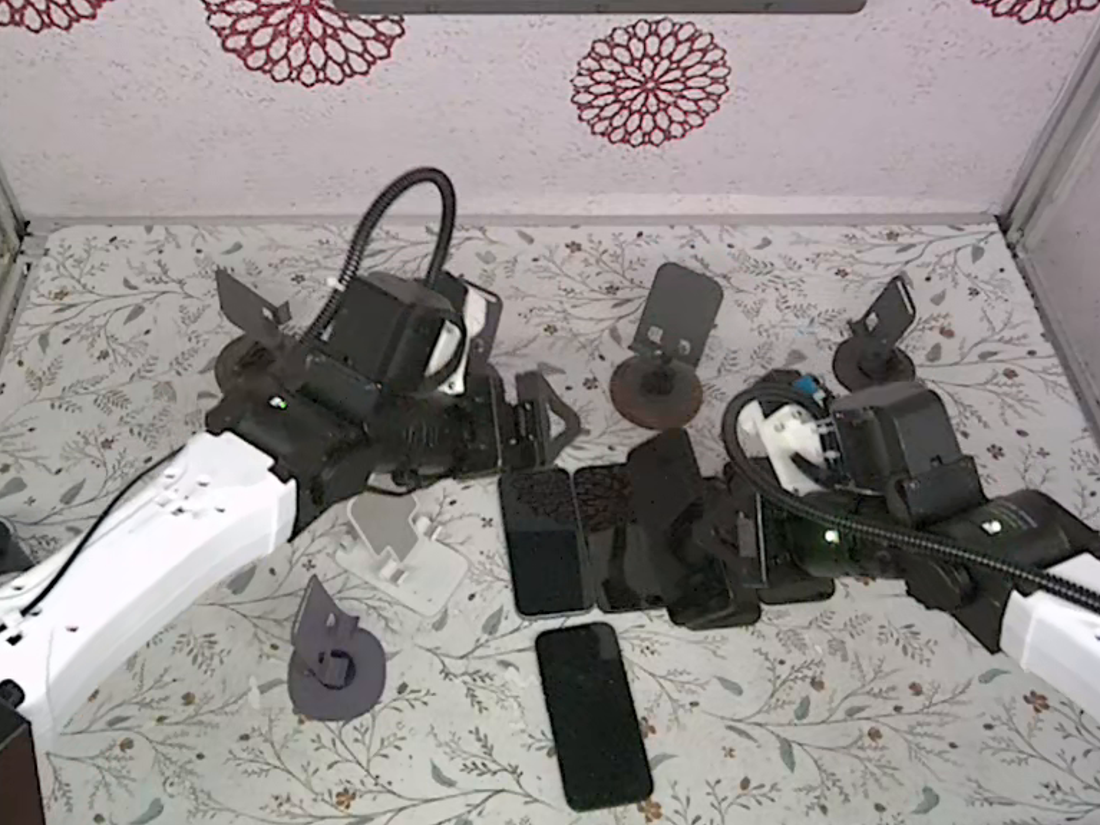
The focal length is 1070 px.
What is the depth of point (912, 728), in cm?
87.5
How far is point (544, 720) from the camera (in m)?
0.876
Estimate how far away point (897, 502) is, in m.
0.623
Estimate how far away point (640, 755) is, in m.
0.854
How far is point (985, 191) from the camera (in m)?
1.252
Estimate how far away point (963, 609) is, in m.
0.589
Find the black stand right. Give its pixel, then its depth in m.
(894, 307), 1.035 m
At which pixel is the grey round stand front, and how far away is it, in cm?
(337, 666), 84.9 cm
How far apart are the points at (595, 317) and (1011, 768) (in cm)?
55.7
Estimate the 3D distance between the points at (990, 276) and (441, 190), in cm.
78.2
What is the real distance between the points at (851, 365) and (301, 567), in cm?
59.7
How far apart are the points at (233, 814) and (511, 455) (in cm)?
37.9
